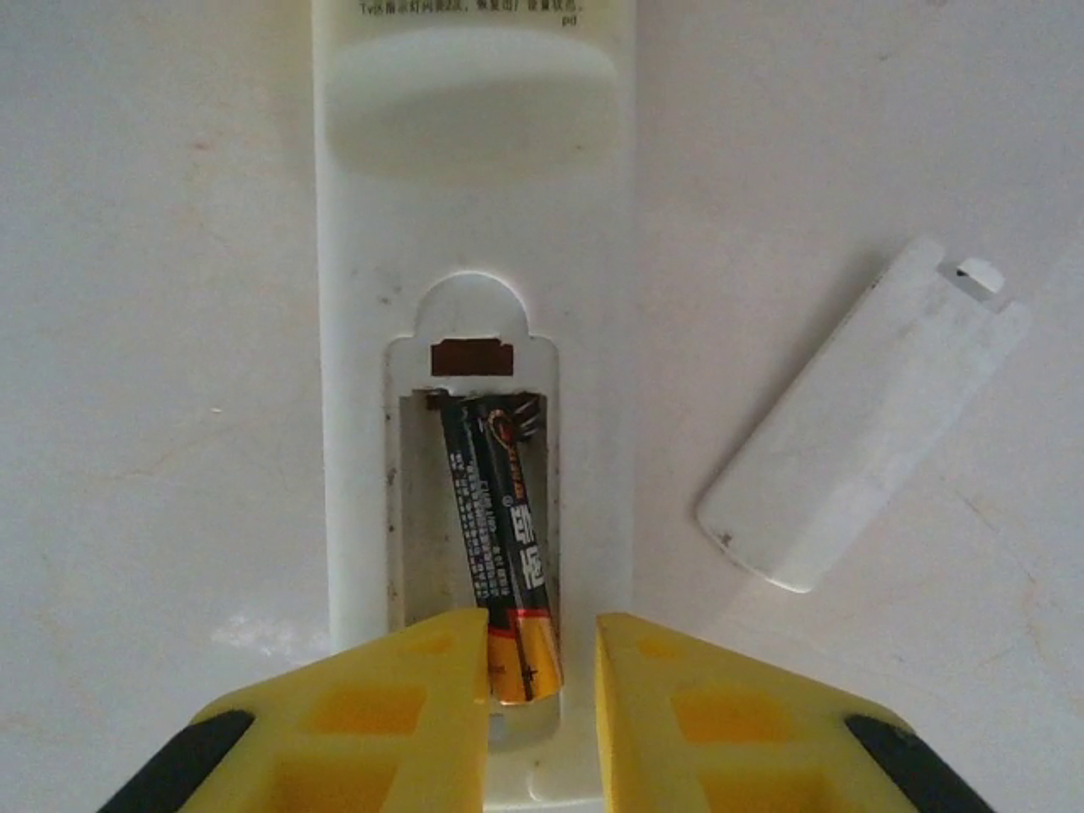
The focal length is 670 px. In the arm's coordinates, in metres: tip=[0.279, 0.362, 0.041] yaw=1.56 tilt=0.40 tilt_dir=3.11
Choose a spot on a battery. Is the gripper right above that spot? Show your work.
Battery: pixel (480, 424)
Spot straight below the gripper: (548, 642)
Error right in the image ≈ -0.009 m
Error up in the image ≈ 0.031 m
Image right, in the arm's axes = (cos(yaw), sin(yaw)) = (cos(1.56), sin(1.56)) = (0.011, 1.000)
Image up, in the arm's axes = (-sin(yaw), cos(yaw)) = (-1.000, 0.011)
Move = error right × image right + error up × image up = -0.009 × (0.011, 1.000) + 0.031 × (-1.000, 0.011) = (-0.031, -0.009) m
New position = tip + move = (0.279, 0.362) + (-0.031, -0.009) = (0.248, 0.353) m
Distance to move = √((-0.031)² + (-0.009)²) = 0.032 m
Lined up (within 0.02 m)? 0.032 ≥ 0.02, so no
